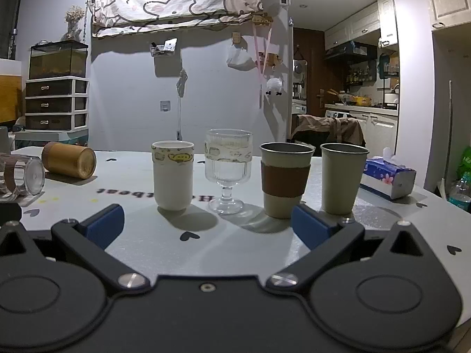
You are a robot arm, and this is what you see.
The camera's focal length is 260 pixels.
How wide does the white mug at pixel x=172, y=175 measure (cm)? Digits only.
5.9
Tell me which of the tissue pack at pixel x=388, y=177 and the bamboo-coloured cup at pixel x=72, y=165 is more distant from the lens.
bamboo-coloured cup
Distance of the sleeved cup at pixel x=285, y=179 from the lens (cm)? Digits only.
35.1
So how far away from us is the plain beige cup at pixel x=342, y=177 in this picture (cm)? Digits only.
35.4
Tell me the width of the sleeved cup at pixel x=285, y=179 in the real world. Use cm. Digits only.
6.7
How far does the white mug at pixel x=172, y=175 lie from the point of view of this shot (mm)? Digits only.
373
